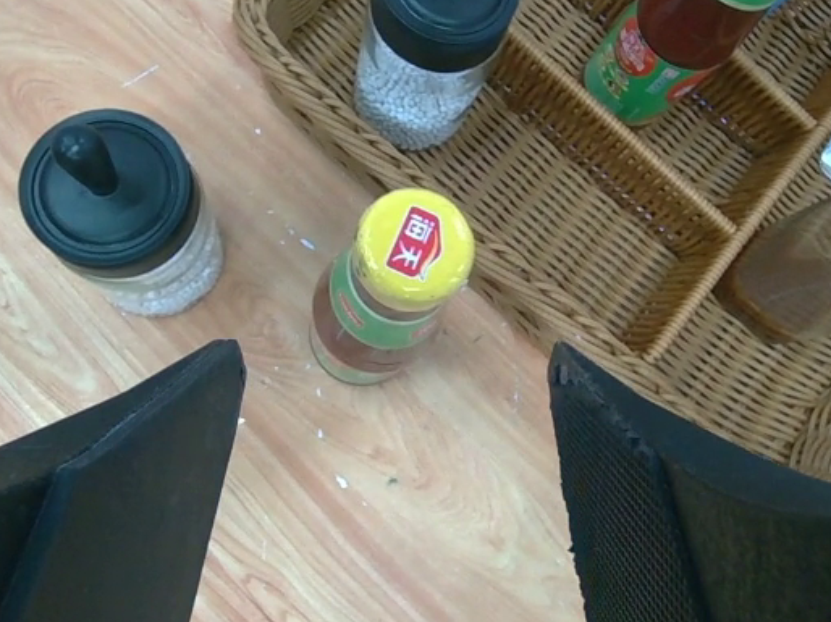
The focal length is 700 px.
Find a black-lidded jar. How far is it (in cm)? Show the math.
Pixel: (110, 191)
Endpoints: (71, 267), (183, 155)
Apparent size = sqrt((183 - 71)**2 + (267 - 155)**2) = 158 px
Actual size ~ 5.8 cm
Depth = focal length * actual size / apparent size = 700 * 5.8 / 158 = 25.7 cm
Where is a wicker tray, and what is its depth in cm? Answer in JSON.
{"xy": [615, 212], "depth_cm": 40.4}
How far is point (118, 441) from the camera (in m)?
0.09
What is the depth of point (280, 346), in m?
0.36
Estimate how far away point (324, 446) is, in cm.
35.4
